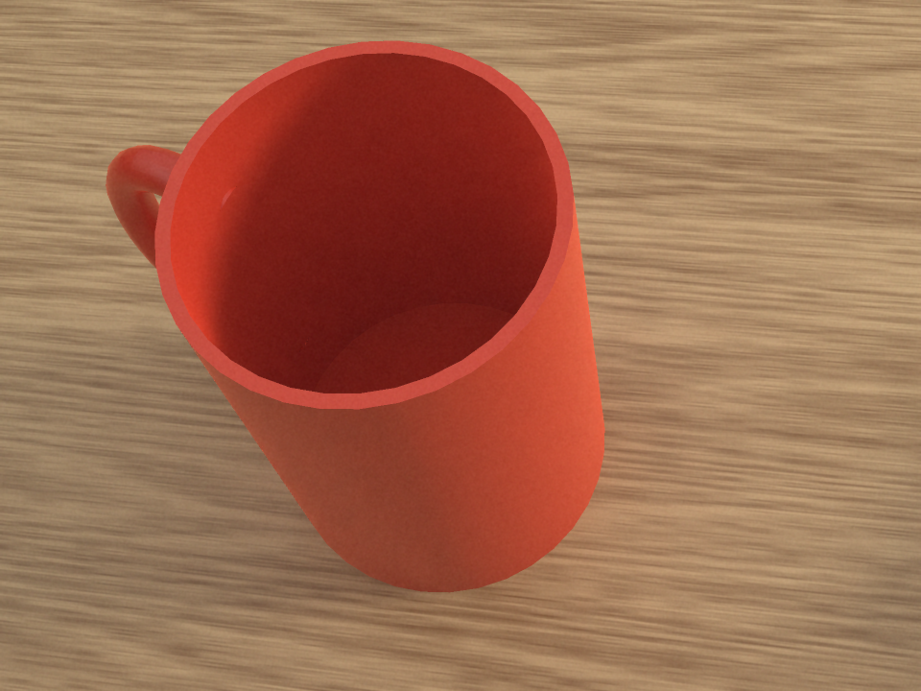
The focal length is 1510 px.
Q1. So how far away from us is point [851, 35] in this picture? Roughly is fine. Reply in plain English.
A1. Close to 0.42 meters.

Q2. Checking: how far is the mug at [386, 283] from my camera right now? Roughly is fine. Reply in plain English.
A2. Its depth is about 0.38 meters.

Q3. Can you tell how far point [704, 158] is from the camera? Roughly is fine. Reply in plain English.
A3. I'd estimate 0.41 meters.

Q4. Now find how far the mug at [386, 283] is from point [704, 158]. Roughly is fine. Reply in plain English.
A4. Straight line: 0.10 meters.

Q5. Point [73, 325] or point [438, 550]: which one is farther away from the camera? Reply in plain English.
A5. My answer is point [73, 325].

